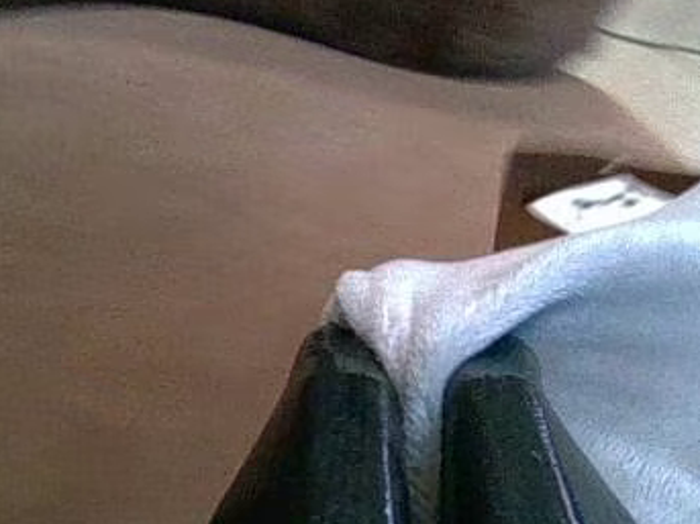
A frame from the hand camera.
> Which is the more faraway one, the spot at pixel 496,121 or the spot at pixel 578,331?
spot at pixel 496,121
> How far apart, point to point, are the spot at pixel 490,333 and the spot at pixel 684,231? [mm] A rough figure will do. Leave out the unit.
31
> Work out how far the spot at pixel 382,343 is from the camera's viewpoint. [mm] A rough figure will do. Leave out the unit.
83
